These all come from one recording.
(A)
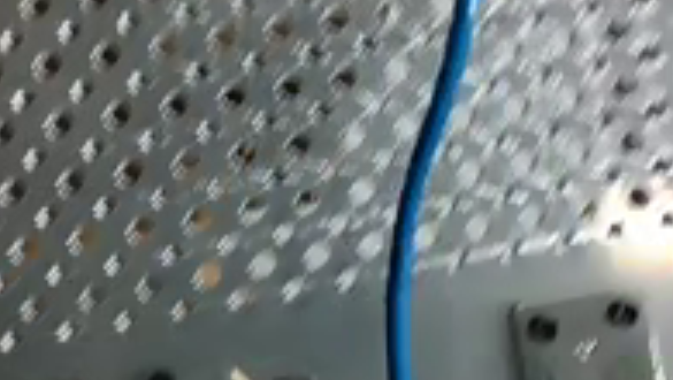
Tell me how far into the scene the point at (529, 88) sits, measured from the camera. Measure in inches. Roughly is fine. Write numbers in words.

Fifteen inches.

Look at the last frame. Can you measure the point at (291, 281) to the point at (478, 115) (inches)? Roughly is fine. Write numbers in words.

Four inches.

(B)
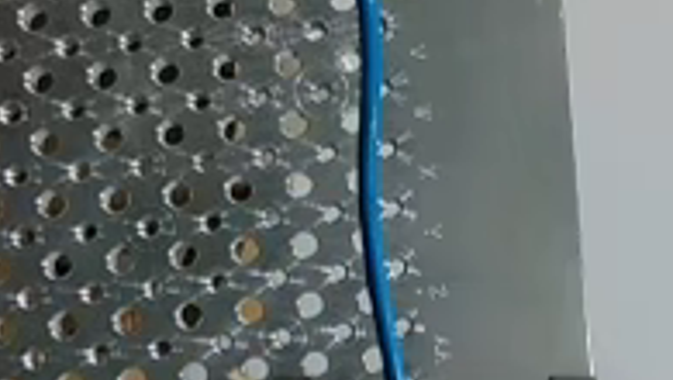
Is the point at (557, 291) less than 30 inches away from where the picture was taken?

Yes.

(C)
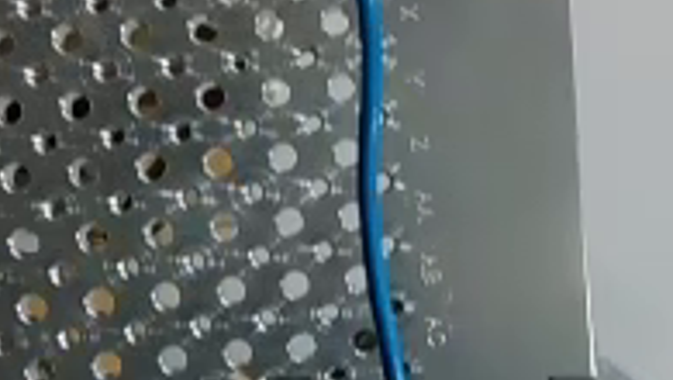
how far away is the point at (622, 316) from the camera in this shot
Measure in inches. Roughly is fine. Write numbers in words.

Thirteen inches.

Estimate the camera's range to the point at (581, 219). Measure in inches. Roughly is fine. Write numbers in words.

Thirteen inches.

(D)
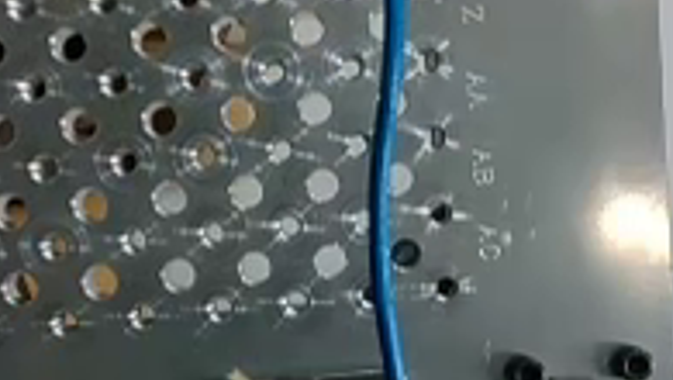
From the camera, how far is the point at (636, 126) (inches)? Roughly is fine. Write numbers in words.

Eleven inches.

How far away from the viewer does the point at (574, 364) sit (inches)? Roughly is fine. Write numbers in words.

Eleven inches.

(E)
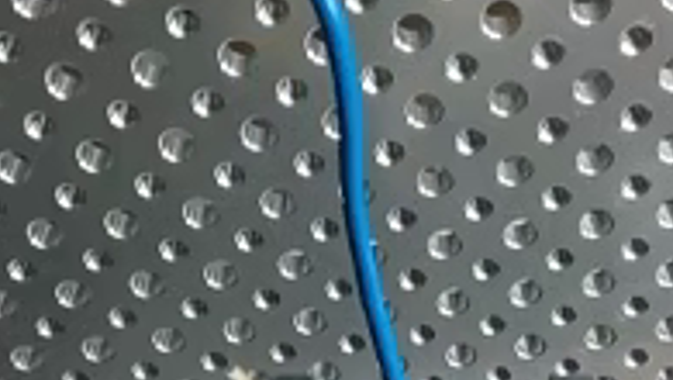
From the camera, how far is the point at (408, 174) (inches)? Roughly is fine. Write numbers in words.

Ten inches.

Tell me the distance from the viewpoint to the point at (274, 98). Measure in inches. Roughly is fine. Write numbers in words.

Ten inches.

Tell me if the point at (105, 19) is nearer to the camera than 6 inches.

No.

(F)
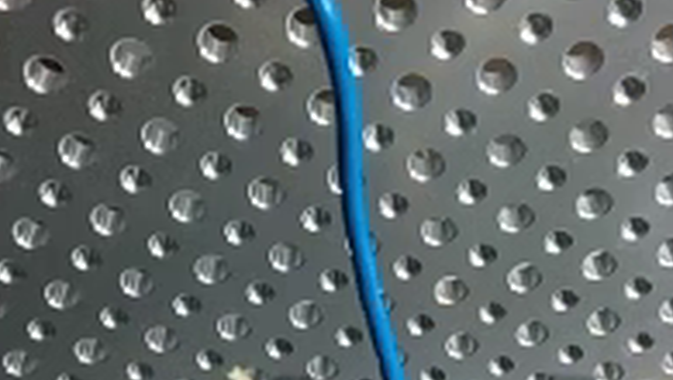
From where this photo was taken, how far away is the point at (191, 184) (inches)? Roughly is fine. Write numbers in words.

Ten inches.

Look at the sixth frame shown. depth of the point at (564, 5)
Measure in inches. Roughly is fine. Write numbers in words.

Nine inches.

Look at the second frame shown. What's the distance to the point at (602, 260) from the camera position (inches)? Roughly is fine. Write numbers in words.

Fourteen inches.

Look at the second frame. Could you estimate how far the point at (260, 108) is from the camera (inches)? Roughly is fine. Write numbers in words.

Fourteen inches.

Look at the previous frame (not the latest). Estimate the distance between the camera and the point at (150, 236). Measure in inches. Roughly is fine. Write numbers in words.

Eleven inches.

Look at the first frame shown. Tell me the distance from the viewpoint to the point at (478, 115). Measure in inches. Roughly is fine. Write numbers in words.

Fifteen inches.

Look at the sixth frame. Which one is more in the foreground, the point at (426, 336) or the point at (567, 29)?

The point at (567, 29).

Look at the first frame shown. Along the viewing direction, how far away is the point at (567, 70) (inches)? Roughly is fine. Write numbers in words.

Fifteen inches.

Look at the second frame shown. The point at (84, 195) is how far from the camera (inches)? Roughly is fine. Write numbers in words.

Fourteen inches.

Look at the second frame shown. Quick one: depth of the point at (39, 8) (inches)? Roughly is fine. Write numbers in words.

Fourteen inches.

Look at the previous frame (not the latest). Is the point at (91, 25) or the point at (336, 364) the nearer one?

The point at (91, 25).

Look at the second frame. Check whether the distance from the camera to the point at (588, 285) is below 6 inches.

No.

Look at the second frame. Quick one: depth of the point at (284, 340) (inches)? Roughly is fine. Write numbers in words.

Fourteen inches.

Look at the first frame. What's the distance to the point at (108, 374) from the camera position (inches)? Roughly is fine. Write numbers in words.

Fifteen inches.

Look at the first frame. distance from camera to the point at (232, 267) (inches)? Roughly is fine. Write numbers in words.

Fifteen inches.

